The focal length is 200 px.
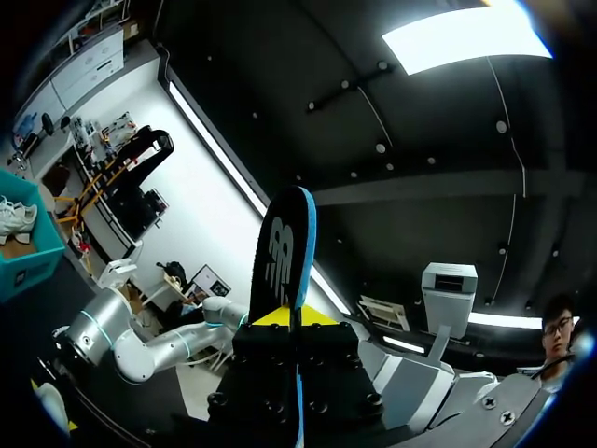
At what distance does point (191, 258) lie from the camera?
2.687 m

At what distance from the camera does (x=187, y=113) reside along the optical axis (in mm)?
2364

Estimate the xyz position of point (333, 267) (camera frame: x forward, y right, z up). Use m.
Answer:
(3.917, 0.743, -0.780)

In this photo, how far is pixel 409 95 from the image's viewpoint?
137.3 cm

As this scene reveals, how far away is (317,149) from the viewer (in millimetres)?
2678

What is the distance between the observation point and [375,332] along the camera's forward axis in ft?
13.682

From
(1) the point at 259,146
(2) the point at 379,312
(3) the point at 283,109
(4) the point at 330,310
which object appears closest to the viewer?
(3) the point at 283,109

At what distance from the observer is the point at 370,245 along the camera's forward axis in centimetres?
328.9

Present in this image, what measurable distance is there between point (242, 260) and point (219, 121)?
7.622 feet

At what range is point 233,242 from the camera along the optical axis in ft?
10.248

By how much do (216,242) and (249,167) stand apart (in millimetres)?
1291

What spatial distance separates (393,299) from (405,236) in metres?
1.397

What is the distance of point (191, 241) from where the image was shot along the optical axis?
2.695 m

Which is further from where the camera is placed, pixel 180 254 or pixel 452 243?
pixel 180 254

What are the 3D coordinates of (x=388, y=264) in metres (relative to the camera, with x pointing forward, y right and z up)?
(3.248, 1.650, -0.640)

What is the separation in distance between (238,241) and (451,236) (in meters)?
3.212

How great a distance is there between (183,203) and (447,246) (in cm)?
386.2

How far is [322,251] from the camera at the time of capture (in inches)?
147.72

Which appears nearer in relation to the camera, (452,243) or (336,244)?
(452,243)

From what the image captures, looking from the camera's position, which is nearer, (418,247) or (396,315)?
(418,247)

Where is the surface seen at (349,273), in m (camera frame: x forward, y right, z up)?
(4.196, 1.163, -0.995)

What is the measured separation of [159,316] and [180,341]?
2.778 meters

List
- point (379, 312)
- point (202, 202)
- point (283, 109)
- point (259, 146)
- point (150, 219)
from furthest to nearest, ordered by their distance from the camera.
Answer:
point (379, 312) → point (259, 146) → point (202, 202) → point (283, 109) → point (150, 219)
